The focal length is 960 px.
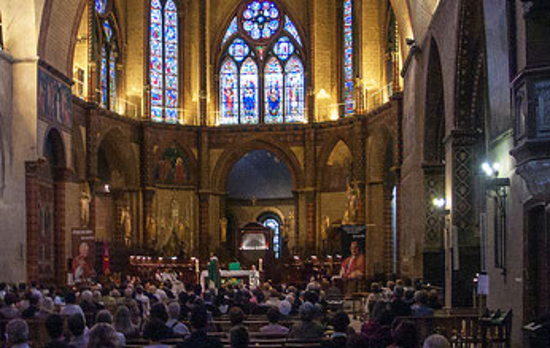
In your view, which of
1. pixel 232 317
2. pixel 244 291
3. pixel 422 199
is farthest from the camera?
pixel 422 199

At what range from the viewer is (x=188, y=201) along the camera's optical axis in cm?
4096

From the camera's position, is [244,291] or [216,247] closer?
[244,291]

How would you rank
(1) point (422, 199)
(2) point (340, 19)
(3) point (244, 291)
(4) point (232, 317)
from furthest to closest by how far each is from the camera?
(2) point (340, 19), (1) point (422, 199), (3) point (244, 291), (4) point (232, 317)

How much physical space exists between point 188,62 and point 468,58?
23332mm

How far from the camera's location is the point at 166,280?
92.4 ft

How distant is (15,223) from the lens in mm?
25722

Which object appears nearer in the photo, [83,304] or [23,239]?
[83,304]

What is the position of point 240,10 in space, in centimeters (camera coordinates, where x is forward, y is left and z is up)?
(4227, 151, 725)

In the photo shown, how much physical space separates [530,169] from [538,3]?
98.2 inches

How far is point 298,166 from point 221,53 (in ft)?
20.1

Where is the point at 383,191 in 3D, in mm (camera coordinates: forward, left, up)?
(36406, -4063, -650)

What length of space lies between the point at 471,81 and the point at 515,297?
636 cm

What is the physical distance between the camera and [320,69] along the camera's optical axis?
133 ft

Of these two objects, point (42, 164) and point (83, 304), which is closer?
point (83, 304)

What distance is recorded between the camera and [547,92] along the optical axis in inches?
402

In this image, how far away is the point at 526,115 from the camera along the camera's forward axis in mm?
10401

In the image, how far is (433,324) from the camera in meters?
15.1

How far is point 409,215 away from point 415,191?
1321 millimetres

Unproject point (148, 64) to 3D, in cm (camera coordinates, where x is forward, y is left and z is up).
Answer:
(3980, 529, 460)

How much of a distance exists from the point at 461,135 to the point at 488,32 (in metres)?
4.48

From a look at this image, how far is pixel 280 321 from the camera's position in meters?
14.1

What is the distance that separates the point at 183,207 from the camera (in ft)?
134
